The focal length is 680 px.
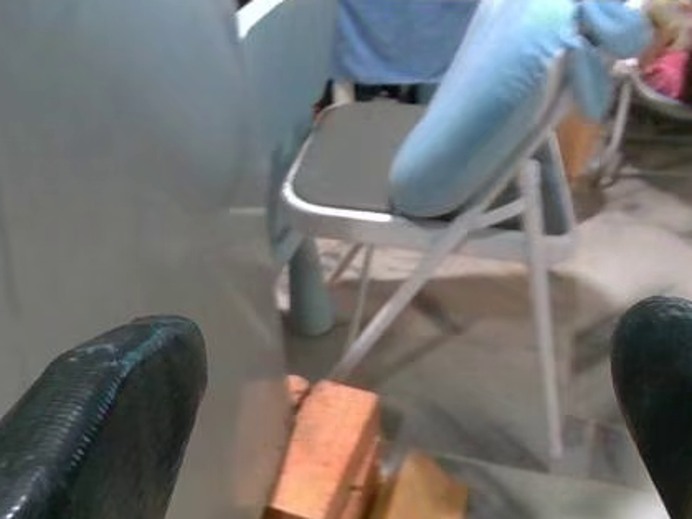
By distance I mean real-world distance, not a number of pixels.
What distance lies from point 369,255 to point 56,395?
3.658 ft

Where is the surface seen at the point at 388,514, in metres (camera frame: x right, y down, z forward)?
(0.056, 0.334, 0.856)

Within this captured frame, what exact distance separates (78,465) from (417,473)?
0.908m

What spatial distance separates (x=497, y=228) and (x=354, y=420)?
0.991 feet

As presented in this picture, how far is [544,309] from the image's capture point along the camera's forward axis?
33.97 inches

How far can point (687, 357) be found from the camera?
0.080 m

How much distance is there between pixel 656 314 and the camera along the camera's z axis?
9.2 cm

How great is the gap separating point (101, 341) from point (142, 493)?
0.021m

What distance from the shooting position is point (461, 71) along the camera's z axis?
811 millimetres

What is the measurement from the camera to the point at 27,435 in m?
0.064

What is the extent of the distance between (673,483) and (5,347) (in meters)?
0.316

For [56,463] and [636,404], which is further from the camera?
[636,404]

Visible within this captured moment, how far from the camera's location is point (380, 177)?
0.917 m

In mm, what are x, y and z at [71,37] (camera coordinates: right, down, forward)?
(-143, -115, 364)

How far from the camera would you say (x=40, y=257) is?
1.135 ft

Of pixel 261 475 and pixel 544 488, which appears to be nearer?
pixel 261 475

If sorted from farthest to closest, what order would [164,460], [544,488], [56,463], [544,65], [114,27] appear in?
[544,488]
[544,65]
[114,27]
[164,460]
[56,463]

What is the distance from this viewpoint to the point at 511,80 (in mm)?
683

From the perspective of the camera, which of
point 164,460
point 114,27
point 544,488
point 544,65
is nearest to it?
point 164,460

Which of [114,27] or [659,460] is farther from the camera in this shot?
[114,27]

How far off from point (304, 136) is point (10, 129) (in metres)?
0.718

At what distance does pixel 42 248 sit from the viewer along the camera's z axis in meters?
0.347

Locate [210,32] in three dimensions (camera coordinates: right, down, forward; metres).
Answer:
(-0.104, -0.175, 0.538)
